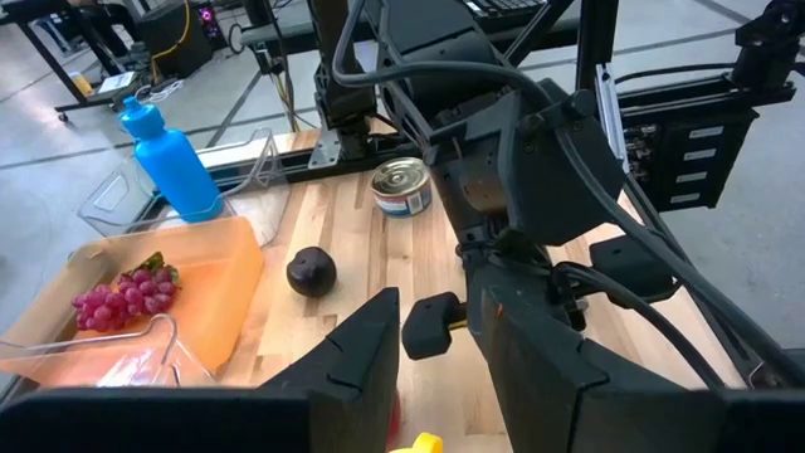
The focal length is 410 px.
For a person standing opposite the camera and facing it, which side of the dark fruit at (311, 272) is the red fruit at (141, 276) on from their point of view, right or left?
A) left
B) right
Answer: B
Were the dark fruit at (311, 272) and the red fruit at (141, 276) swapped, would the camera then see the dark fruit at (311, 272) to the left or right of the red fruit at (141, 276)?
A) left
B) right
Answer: A
